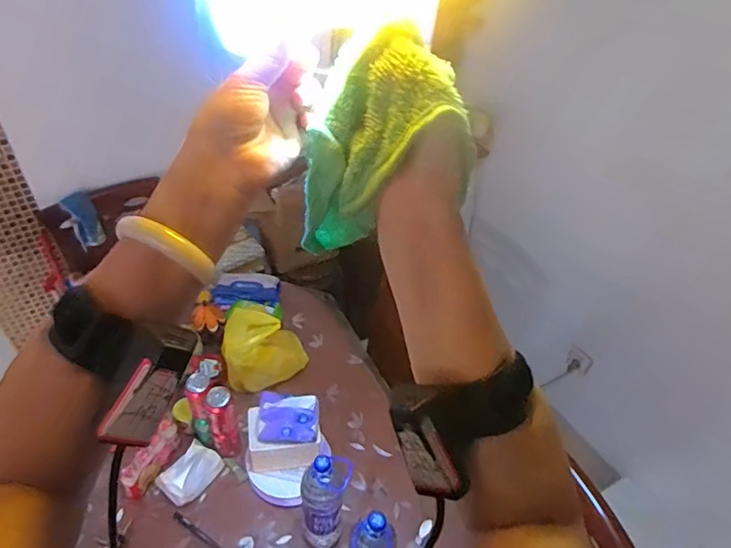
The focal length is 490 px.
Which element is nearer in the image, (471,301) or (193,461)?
(471,301)

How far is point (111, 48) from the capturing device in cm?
168.3

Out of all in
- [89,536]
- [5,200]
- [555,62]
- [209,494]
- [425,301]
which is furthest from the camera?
[555,62]

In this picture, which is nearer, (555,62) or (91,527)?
(91,527)

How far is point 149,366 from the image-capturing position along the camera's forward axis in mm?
243

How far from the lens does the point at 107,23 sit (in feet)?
5.43

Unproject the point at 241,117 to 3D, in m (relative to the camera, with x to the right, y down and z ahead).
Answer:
(-0.073, -0.092, 0.285)

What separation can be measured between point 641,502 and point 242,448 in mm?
1541

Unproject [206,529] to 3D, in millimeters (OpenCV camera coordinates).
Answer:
(-357, 571, 1083)

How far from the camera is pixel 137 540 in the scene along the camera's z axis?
3.422ft

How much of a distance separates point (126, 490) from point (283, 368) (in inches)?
18.65

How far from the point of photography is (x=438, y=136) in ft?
1.01

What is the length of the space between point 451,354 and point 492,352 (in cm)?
2.6

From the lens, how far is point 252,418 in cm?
113.9

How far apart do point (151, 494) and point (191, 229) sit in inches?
41.69

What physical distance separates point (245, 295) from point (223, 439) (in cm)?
52.0

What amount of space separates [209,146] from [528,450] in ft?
0.88

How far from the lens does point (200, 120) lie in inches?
11.13

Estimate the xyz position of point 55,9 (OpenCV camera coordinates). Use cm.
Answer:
(-99.4, -85.1, 149.5)

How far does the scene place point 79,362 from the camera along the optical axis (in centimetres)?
26.5

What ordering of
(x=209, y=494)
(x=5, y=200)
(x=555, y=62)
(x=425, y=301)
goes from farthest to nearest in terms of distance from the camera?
(x=555, y=62) > (x=5, y=200) > (x=209, y=494) > (x=425, y=301)

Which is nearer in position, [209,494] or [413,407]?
[413,407]

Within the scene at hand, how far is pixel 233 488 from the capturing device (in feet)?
3.80
